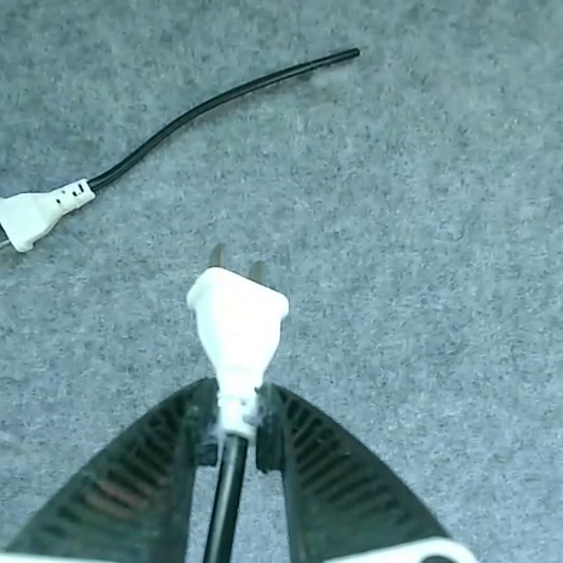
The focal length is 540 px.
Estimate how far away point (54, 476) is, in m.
0.246
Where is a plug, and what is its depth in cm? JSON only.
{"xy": [27, 216], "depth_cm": 21.9}
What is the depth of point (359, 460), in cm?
10.2
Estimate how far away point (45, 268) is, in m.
0.233
